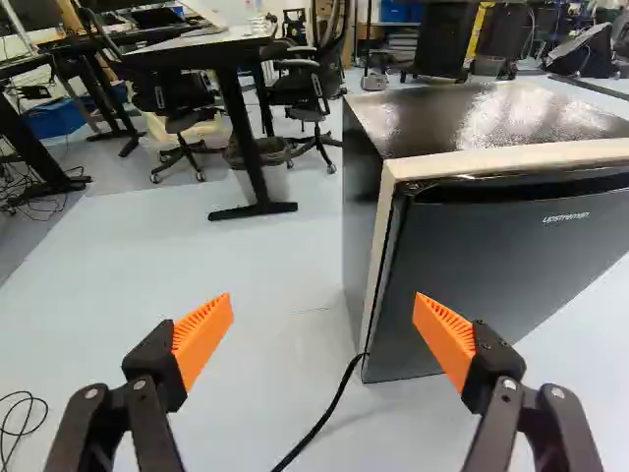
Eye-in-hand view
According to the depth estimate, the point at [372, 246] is 44.3 cm from the camera.
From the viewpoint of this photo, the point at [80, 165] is 227.1 cm away.
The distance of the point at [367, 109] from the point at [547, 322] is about 109.5 cm.
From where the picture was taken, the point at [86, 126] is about 318.3 cm away.
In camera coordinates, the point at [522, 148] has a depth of 32.2 cm.
